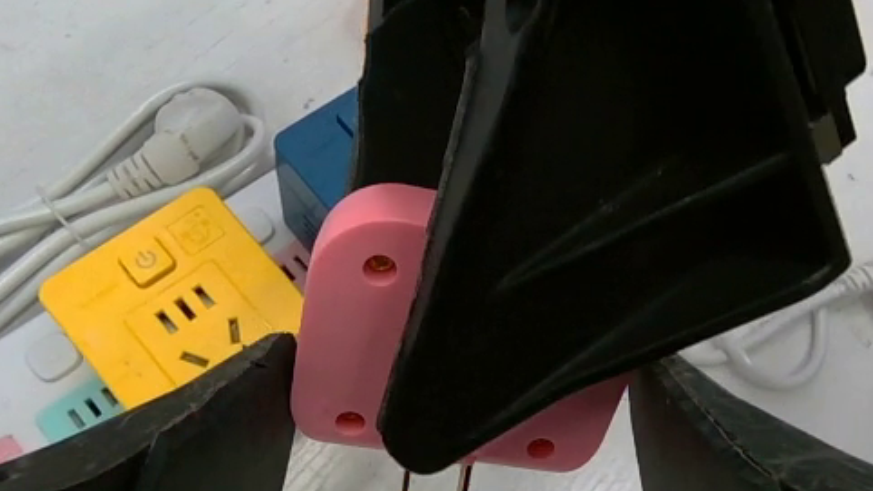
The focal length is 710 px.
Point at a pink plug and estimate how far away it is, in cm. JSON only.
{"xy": [372, 240], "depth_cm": 12.1}
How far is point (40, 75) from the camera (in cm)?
32.4
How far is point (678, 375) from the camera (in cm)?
11.8
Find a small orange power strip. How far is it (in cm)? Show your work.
Location: (171, 296)
Edges: (87, 358), (261, 250)
Size in the image = √((261 − 87)² + (358 − 250)²) = 205 px
Real size ≈ 5.7 cm
Depth = focal length × real size ÷ size in the image = 710 × 5.7 ÷ 205 = 19.7 cm
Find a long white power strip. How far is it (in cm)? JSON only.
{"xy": [29, 375], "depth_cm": 24.8}
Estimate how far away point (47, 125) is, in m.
0.32
